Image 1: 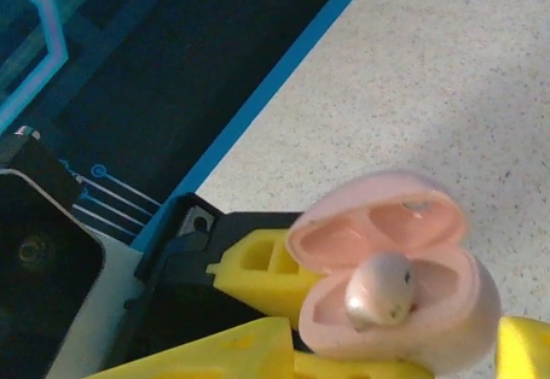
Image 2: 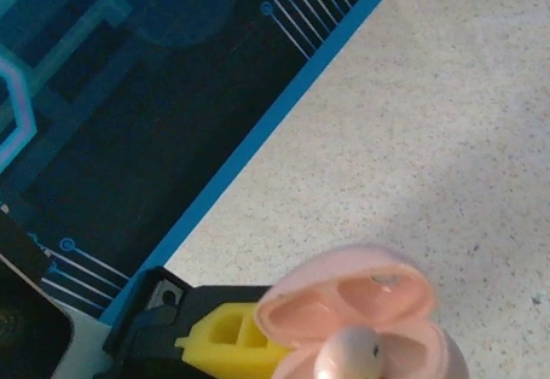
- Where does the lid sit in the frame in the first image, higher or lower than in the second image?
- higher
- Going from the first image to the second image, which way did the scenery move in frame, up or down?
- down
